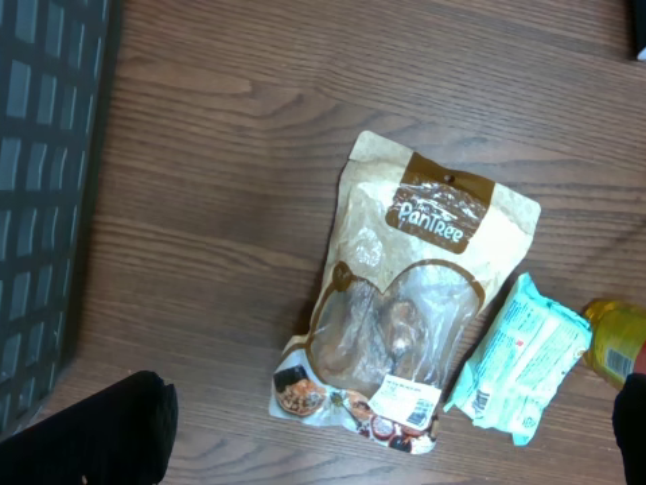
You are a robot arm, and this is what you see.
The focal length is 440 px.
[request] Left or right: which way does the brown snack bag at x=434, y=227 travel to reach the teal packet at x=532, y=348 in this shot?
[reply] right
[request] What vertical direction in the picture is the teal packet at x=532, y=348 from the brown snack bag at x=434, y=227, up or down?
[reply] down
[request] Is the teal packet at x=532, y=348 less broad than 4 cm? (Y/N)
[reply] N
